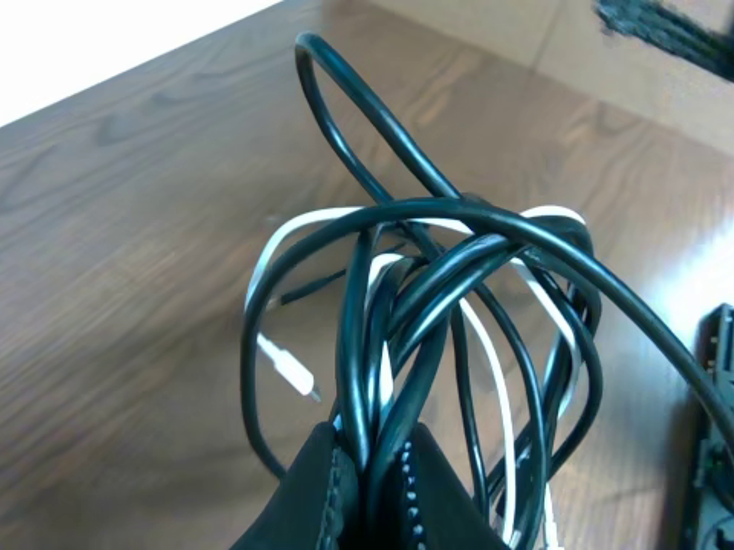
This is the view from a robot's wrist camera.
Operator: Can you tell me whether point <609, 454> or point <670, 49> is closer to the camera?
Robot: Of the two, point <609, 454> and point <670, 49>, the one nearest the camera is point <670, 49>.
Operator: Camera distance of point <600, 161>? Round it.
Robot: Looking through the camera, point <600, 161> is about 67 cm away.
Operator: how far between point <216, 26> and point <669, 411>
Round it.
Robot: The estimated distance from point <669, 411> to point <216, 26> is 75 cm.
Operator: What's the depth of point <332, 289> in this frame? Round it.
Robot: The camera is separated from point <332, 289> by 46 cm.
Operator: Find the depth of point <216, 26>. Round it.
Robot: The camera sees point <216, 26> at a depth of 73 cm.
